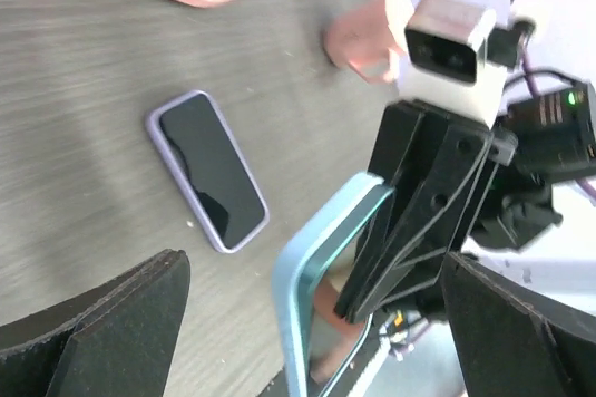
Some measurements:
Along the approach axis only, how far from the fingertips to the lilac case at (153, 120)?
Answer: Around 21.2 cm.
Am I, at my fingertips, closer than 60 cm to the phone at (191, 134)? (Y/N)
Answer: Y.
Should the end effector go left or right so it's aligned with the lilac case at (153, 120)?
Answer: Left.
